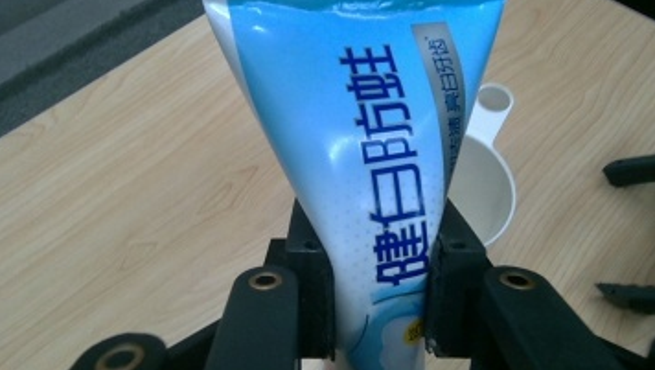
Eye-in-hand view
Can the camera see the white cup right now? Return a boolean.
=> true
